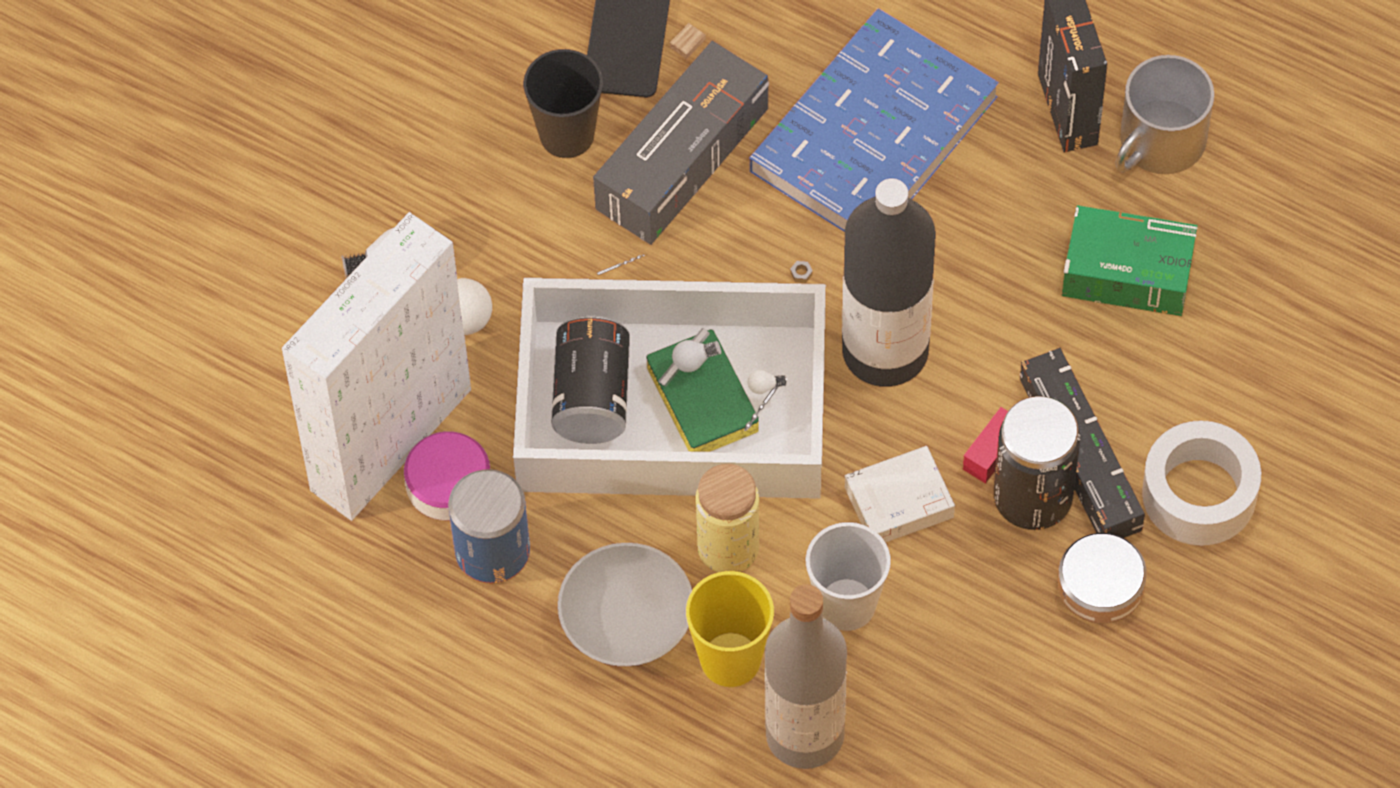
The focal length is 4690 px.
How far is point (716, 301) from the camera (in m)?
4.675
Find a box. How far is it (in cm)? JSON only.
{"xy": [1095, 451], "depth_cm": 460.6}
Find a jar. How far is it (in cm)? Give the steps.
Pixel: (727, 518)
Edges: (697, 518), (758, 518)
Apparent size = 758 - 697 = 61 px
Actual size ≈ 5.9 cm
Depth = focal length * actual size / apparent size = 4690 * 5.9 / 61 = 453.6 cm
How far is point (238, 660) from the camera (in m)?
4.559
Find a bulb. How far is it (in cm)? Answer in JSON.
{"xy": [764, 381], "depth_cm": 462.8}
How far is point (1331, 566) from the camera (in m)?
4.587
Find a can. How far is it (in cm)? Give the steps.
Pixel: (489, 526)
Edges: (452, 531), (527, 521)
Apparent size = sqrt((527 - 452)^2 + (531 - 521)^2) = 76 px
Actual size ≈ 7.2 cm
Depth = focal length * actual size / apparent size = 4690 * 7.2 / 76 = 444.3 cm
